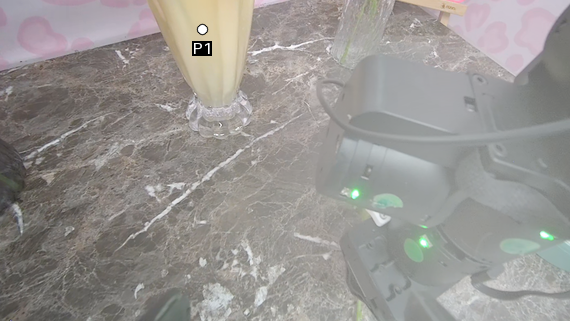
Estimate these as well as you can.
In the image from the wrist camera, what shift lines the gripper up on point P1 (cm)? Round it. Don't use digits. nine centimetres to the left, six centimetres up
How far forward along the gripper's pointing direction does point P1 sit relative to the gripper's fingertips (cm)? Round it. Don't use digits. twenty-one centimetres
